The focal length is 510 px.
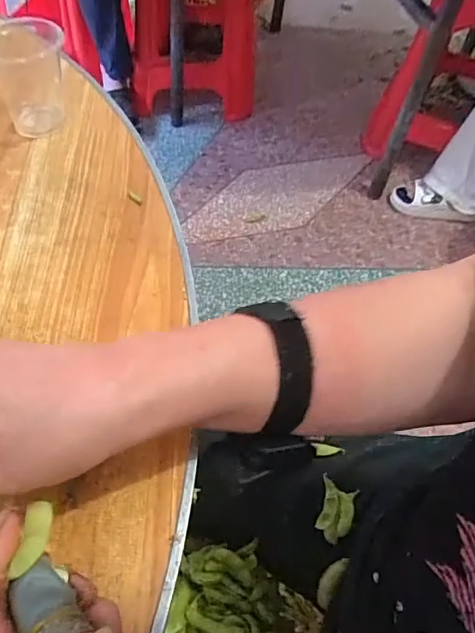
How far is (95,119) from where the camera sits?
1.512ft

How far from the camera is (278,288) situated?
1.342 m

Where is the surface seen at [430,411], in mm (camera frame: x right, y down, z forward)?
(103, 56, 304)

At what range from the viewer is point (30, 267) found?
35.9 centimetres

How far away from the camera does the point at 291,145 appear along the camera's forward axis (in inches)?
65.92

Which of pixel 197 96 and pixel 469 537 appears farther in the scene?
pixel 197 96

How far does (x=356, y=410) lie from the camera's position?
0.947 feet

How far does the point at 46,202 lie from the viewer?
1.305 feet

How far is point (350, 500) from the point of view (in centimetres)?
46.1

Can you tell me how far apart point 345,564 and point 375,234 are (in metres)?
1.140

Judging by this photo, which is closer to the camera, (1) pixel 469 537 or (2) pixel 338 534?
(1) pixel 469 537

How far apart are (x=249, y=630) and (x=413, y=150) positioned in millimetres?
1424

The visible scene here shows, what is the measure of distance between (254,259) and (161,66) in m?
0.663

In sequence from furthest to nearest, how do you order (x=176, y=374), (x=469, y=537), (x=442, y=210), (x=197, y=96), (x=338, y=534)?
(x=197, y=96) → (x=442, y=210) → (x=338, y=534) → (x=469, y=537) → (x=176, y=374)

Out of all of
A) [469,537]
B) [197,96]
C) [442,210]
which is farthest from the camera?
[197,96]

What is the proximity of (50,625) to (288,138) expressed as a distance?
5.442ft

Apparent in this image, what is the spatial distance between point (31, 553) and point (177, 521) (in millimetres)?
90

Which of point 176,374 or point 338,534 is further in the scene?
point 338,534

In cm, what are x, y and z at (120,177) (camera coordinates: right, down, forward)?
(-9.8, -10.7, 42.7)

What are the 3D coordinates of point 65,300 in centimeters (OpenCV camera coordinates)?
(-11.9, -0.9, 34.1)

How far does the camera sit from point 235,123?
1.687 m

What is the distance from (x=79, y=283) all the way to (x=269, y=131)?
1430 mm

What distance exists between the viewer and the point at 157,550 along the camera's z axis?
24.8cm
